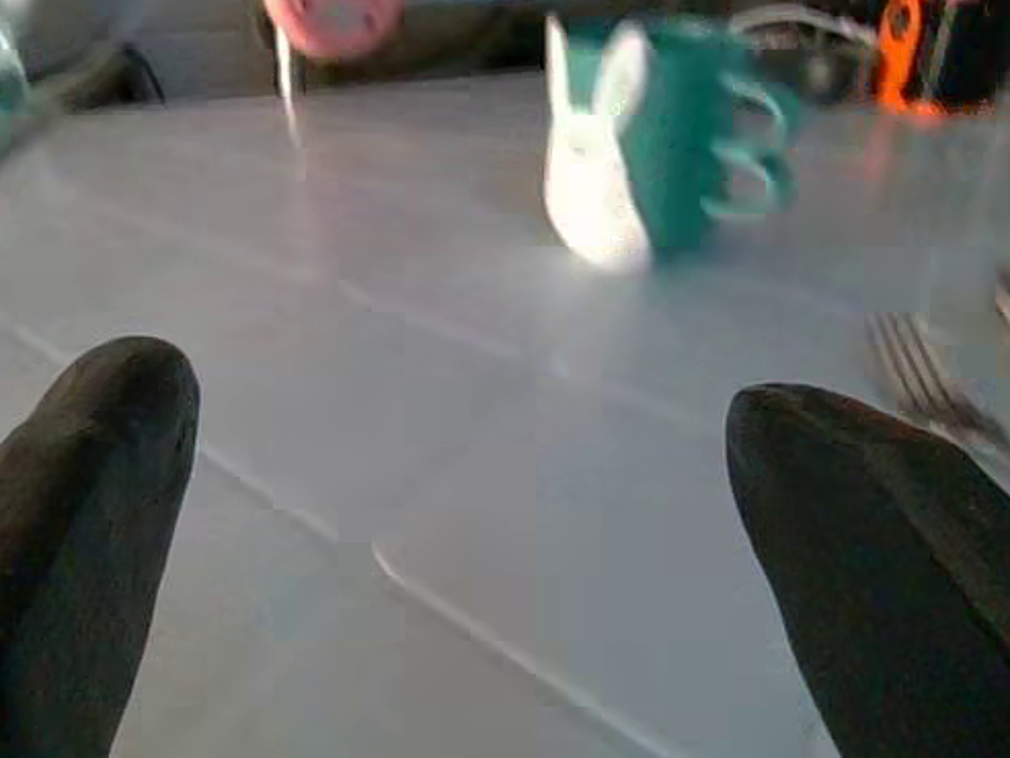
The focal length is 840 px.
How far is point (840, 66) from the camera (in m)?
0.605
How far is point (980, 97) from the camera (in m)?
0.584
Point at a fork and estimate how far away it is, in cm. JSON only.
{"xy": [926, 395], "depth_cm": 27.1}
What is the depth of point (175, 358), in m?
0.100
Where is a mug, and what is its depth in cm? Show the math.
Position in the image: (647, 93)
Edge pixels: (551, 142), (787, 145)
Size in pixels = sqrt((787 - 551)^2 + (145 - 142)^2) = 236 px
Actual size ≈ 9.3 cm
Distance from the camera = focal length * actual size / size in pixels = 840 * 9.3 / 236 = 33.1 cm
